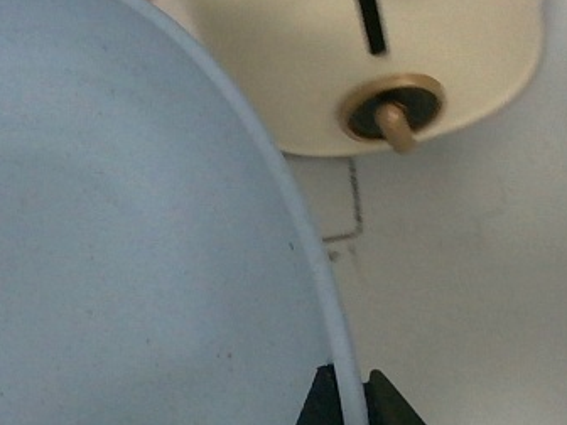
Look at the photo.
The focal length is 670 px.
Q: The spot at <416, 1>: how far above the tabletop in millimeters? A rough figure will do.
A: 91
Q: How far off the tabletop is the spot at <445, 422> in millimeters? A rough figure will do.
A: 0
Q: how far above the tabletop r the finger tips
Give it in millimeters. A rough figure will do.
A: 160
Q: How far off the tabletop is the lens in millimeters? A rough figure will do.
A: 261
